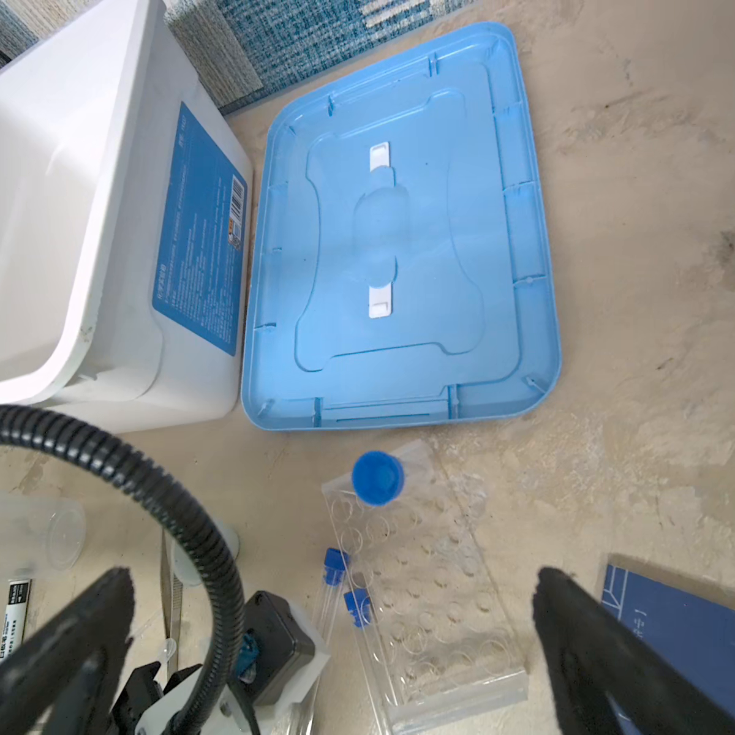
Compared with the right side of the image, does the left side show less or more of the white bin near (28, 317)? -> More.
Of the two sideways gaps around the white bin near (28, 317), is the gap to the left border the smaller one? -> Yes.
